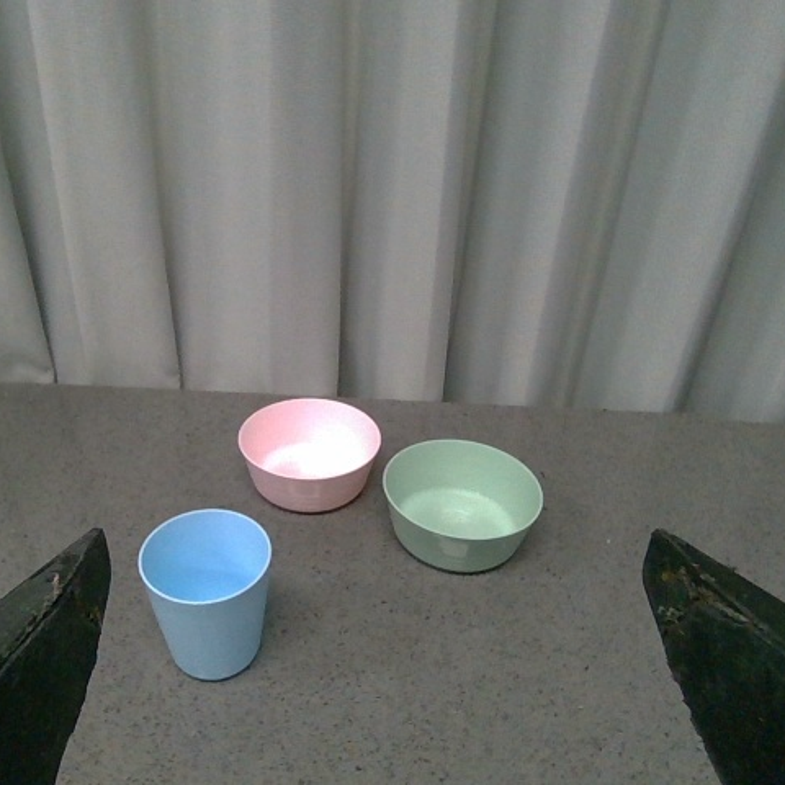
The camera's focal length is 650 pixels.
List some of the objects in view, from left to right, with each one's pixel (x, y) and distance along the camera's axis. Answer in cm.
- blue plastic cup: [205, 573], 42.8 cm
- pink bowl: [309, 453], 60.0 cm
- green bowl: [457, 506], 53.7 cm

